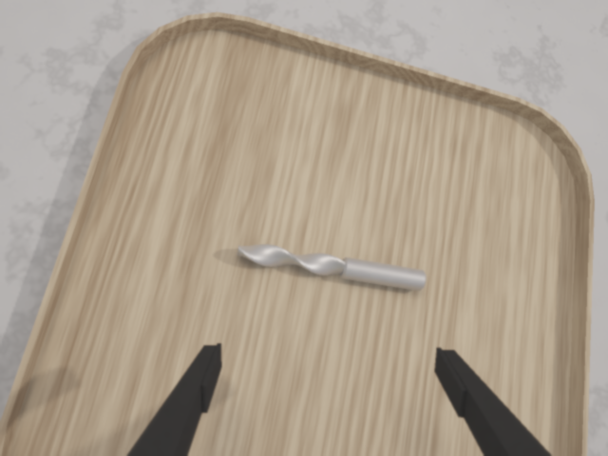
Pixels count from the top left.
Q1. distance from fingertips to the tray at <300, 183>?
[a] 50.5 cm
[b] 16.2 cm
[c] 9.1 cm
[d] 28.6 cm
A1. [c]

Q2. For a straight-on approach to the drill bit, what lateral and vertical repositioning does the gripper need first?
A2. 0.7 cm to the right / 1.1 cm up

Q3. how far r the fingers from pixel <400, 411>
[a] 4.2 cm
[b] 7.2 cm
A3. [b]

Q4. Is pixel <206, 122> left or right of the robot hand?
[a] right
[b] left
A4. [b]

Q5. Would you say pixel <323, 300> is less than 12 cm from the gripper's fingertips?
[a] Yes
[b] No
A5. [a]

